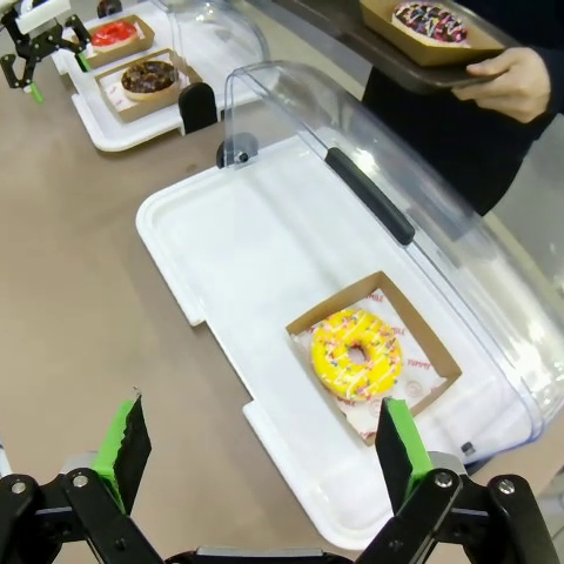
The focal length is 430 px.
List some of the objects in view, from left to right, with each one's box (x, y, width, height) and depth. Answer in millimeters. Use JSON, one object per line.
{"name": "white plastic tray", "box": [52, 2, 205, 150], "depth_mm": 529}
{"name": "brown cardboard box", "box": [86, 15, 69, 54], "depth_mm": 658}
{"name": "red frosted donut", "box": [92, 20, 47, 31], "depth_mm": 683}
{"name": "brown cardboard box", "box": [94, 49, 108, 73], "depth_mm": 638}
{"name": "chocolate frosted donut", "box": [121, 61, 55, 33], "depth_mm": 614}
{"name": "white plastic tray", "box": [136, 139, 396, 411], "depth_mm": 491}
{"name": "clear plastic lid", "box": [150, 0, 119, 78], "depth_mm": 512}
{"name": "brown cardboard box", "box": [286, 271, 176, 145], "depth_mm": 412}
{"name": "yellow frosted donut", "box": [311, 309, 91, 93], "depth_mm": 411}

